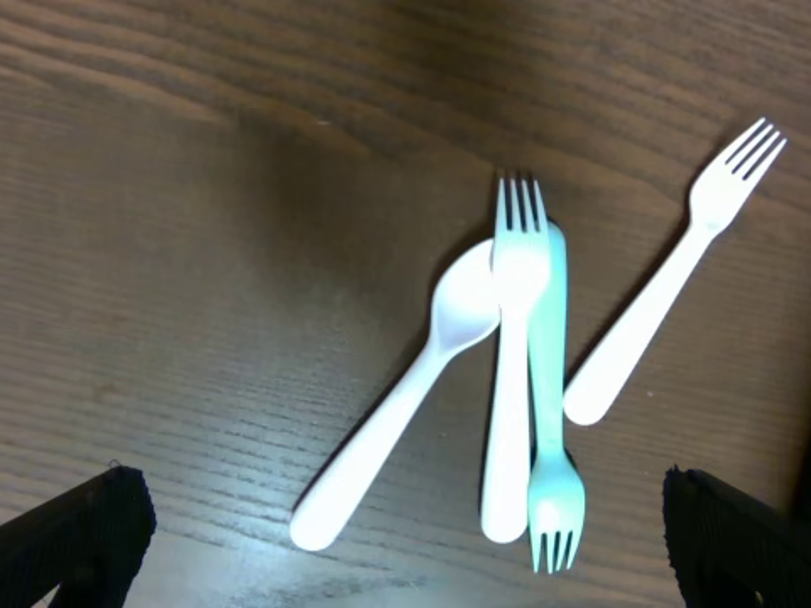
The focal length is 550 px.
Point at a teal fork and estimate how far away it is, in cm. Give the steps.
Pixel: (556, 488)
Edge pixels: (545, 291), (560, 569)
Size in pixels = sqrt((560 - 545)**2 + (569 - 291)**2) = 278 px
Actual size ~ 12.8 cm
Depth = focal length * actual size / size in pixels = 550 * 12.8 / 278 = 25.3 cm
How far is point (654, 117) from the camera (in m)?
0.254
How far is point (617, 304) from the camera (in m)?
0.254
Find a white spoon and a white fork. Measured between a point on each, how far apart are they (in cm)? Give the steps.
White spoon: pixel (467, 303), depth ~ 23.8 cm
White fork: pixel (729, 178), depth ~ 25.4 cm
Gap across the image ~ 13.7 cm
Depth gap = 25.4 - 23.8 = 1.6 cm
Straight-line distance = sqrt(gap across the image**2 + depth gap**2) = sqrt(13.7**2 + 1.6**2) = 13.8 cm
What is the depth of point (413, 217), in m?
0.243
